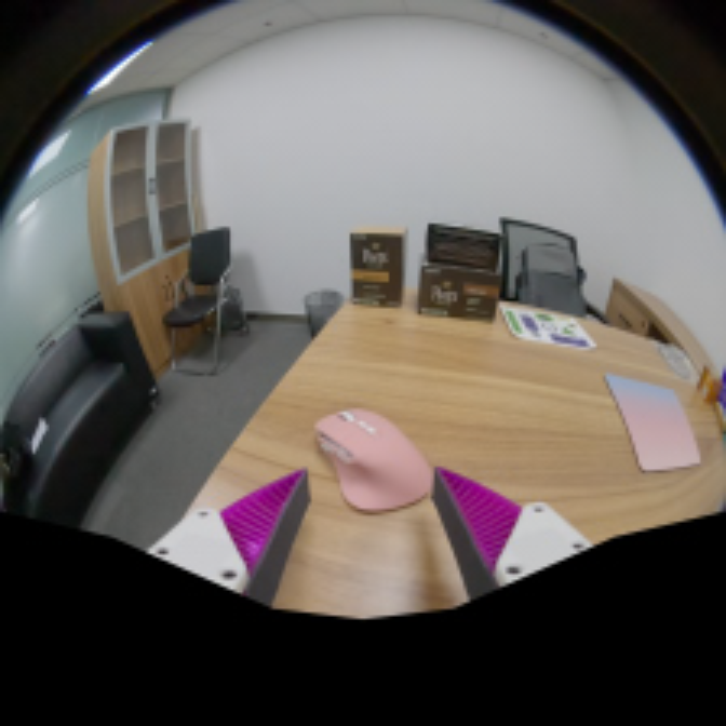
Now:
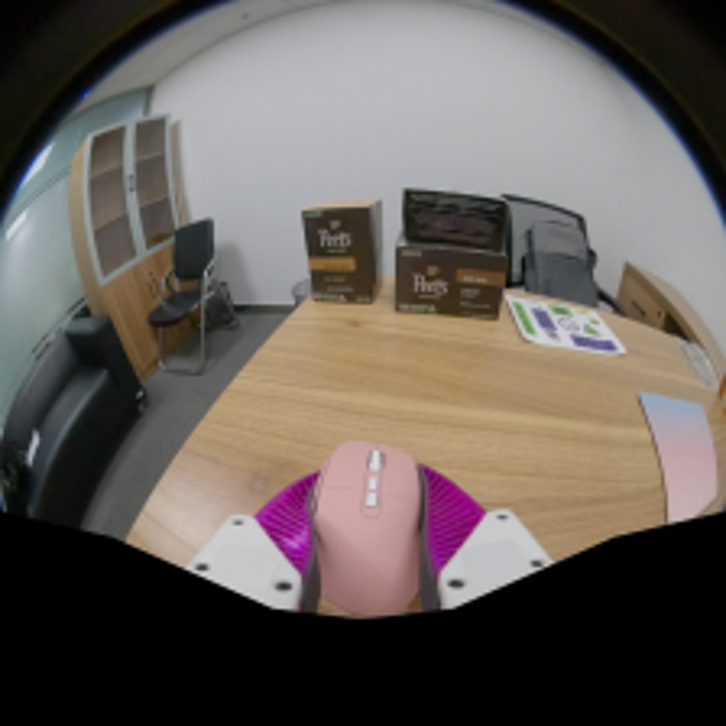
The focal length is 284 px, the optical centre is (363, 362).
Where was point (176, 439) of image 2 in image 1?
[190, 434]
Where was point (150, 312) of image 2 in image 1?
[165, 314]
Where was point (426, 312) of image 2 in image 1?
[441, 315]
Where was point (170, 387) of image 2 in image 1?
[182, 386]
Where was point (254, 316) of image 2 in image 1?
[264, 323]
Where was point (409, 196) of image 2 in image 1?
[432, 228]
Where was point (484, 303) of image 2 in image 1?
[484, 309]
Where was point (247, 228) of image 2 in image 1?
[263, 239]
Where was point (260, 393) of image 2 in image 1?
[326, 364]
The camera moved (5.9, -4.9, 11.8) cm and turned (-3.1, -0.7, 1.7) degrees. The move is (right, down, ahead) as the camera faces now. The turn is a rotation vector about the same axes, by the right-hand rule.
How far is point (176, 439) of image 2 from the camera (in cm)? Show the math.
In image 1: (190, 434)
Lens distortion: too large to triangulate
Estimated depth ≈ 111.2 cm
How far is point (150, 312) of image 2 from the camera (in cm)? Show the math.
In image 1: (165, 314)
Lens distortion: too large to triangulate
Estimated depth ≈ 145.2 cm
